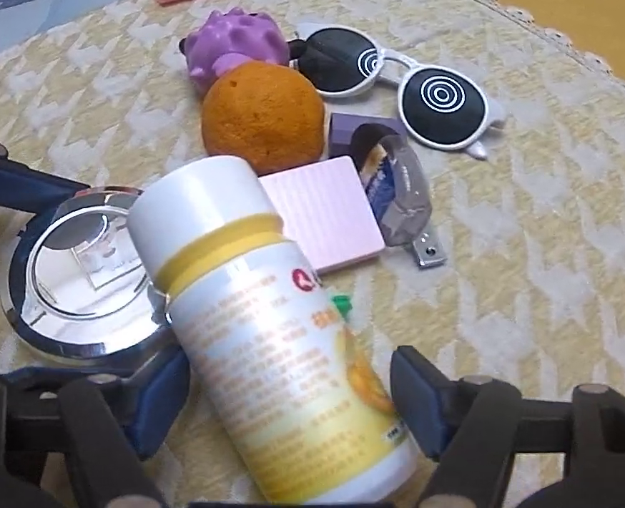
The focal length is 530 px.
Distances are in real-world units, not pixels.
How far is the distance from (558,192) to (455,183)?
56mm

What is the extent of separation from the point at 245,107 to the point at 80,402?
144mm

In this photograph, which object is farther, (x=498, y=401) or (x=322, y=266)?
(x=322, y=266)

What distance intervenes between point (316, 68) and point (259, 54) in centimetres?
4.4

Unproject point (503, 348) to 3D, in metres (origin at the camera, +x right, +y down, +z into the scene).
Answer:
(0.075, 0.037, 0.197)

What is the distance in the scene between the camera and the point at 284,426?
130 mm

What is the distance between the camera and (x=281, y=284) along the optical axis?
5.37 inches

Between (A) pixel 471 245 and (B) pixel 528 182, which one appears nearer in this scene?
(A) pixel 471 245

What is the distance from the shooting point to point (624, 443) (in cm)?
7.6

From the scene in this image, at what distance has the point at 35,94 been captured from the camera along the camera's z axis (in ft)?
0.902

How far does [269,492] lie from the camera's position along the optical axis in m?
0.133

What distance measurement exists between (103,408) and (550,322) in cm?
18.2

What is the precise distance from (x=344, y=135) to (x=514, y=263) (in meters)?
0.095

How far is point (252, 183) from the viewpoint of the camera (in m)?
0.148

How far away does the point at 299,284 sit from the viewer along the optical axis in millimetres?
137

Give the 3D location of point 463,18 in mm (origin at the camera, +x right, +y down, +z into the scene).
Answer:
(108, -165, 340)

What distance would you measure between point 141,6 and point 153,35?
44mm

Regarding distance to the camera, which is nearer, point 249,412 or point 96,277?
point 249,412

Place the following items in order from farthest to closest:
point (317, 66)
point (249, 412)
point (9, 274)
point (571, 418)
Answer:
point (317, 66), point (9, 274), point (249, 412), point (571, 418)

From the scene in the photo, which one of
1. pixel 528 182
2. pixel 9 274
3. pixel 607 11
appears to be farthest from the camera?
pixel 607 11

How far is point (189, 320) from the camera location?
0.458 ft

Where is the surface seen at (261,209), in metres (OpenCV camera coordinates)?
(-0.014, -0.012, 0.145)

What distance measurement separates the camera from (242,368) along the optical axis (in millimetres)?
131
